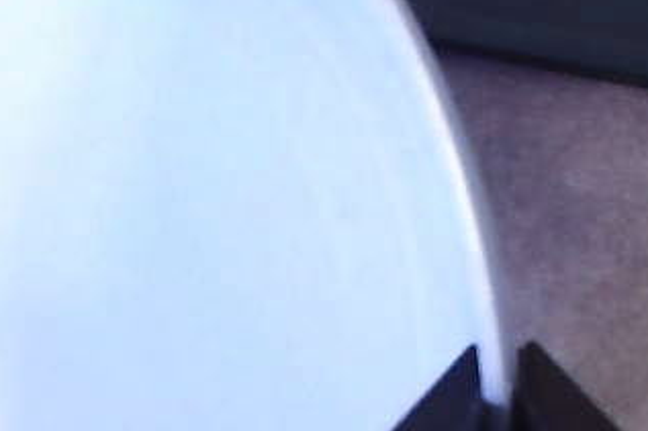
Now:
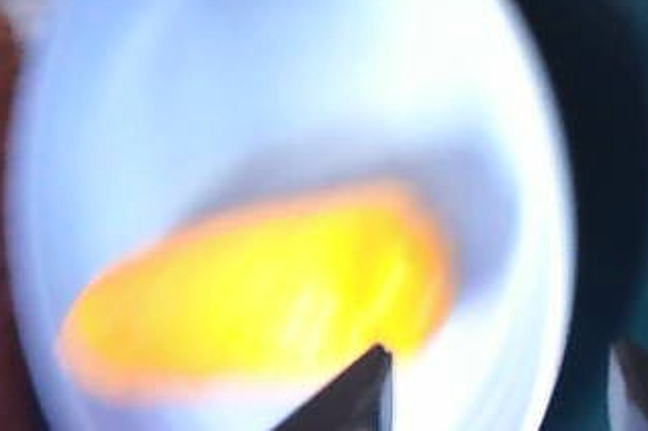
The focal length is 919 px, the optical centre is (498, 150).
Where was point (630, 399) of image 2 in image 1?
on the gripper
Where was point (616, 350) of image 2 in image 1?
on the gripper
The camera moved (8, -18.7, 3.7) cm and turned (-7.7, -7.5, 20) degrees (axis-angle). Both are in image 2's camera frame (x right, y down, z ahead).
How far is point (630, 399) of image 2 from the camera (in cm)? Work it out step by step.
Same point in image 1: it moves with the camera, so can't triangulate
Depth ≈ 10.3 cm
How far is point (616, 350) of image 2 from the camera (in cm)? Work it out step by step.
Same point in image 1: it moves with the camera, so can't triangulate
Depth ≈ 11.5 cm
